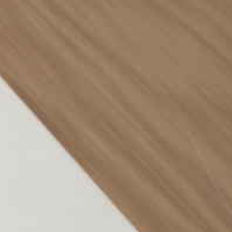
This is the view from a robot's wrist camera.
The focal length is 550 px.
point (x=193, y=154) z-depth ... 26cm
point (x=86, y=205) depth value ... 28cm
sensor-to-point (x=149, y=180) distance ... 27cm
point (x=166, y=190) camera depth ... 26cm
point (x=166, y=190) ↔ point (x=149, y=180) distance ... 1cm
